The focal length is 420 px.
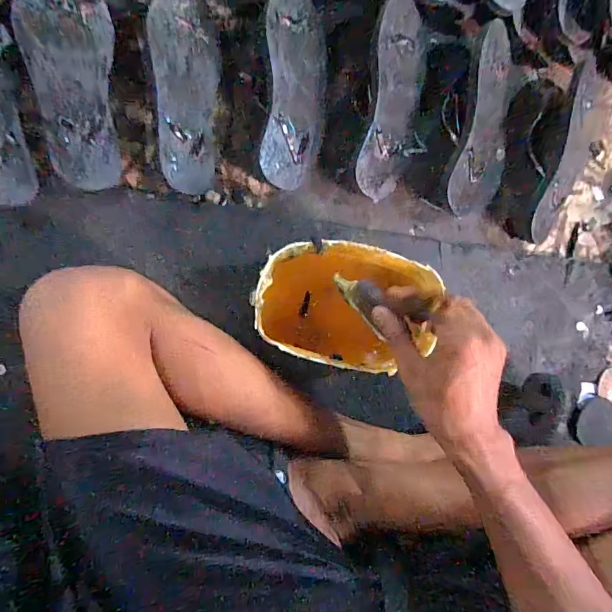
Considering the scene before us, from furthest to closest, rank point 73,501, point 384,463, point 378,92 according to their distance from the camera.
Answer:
point 378,92, point 384,463, point 73,501

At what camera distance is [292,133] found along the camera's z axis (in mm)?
510

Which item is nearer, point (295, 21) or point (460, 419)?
point (460, 419)

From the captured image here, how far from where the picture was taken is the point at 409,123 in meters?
0.539

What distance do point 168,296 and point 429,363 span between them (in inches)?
10.69

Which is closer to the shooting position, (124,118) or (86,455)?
(86,455)

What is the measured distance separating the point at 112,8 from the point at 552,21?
558 millimetres

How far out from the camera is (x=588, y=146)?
1.923 ft

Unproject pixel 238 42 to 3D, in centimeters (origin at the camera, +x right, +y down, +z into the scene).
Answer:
(-8.2, -32.1, 52.1)

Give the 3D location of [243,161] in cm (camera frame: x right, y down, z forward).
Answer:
(-7.6, -17.9, 52.5)

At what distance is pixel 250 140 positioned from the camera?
52.2 centimetres

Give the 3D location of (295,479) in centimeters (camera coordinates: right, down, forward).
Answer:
(-1.0, 18.1, 43.6)

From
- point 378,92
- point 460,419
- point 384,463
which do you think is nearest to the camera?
point 460,419

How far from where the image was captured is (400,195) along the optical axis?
55.4cm

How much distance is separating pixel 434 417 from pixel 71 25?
0.567 meters

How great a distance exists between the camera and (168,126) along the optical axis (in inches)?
18.67

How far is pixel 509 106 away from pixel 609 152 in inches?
6.68

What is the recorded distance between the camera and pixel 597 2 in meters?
0.549

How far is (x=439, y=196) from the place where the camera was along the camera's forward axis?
549mm

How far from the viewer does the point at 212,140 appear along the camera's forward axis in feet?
1.676

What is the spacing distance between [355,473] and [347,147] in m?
0.392

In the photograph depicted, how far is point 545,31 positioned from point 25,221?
0.699 m
